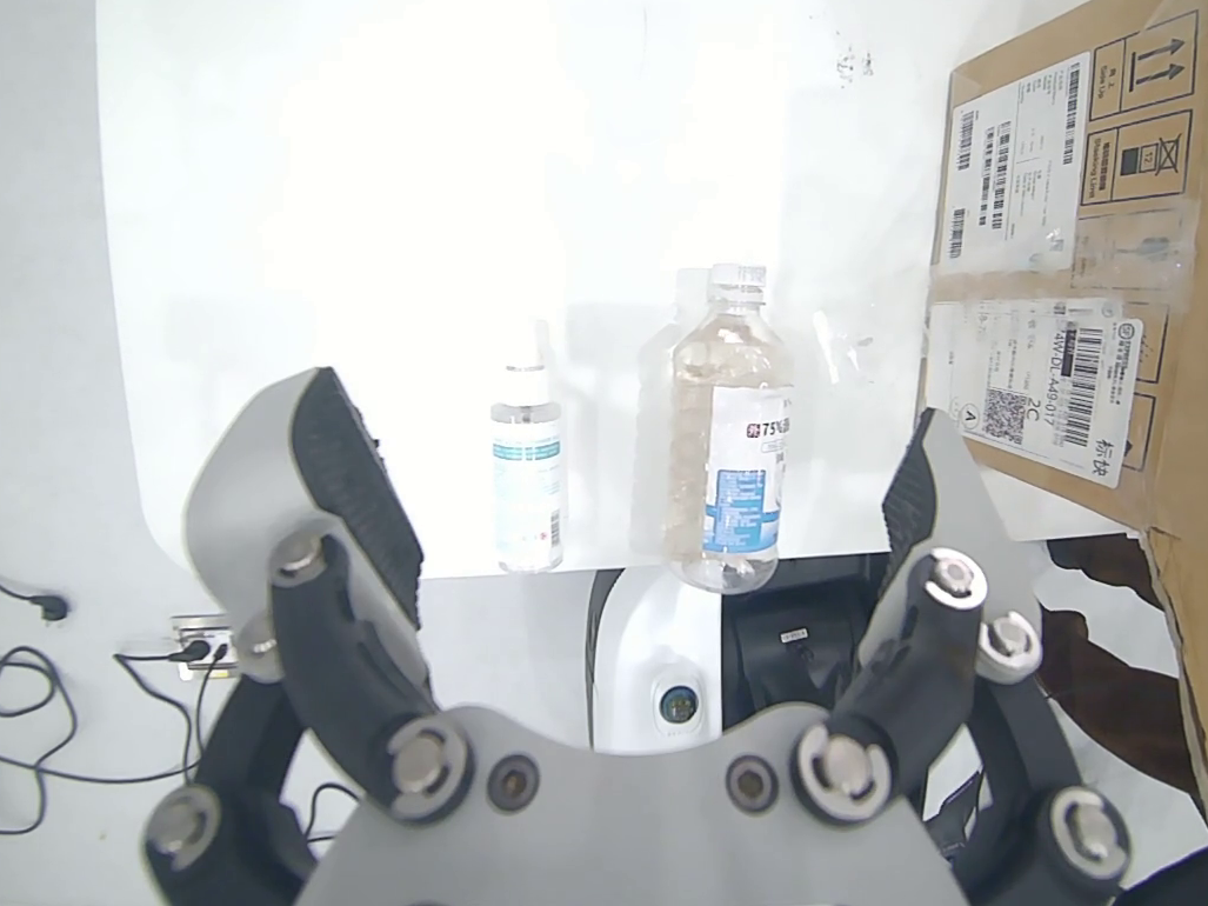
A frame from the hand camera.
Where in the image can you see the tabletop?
<436, 113>
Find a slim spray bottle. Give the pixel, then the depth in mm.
<529, 467>, 303 mm
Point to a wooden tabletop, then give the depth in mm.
The camera can't see the wooden tabletop from here.
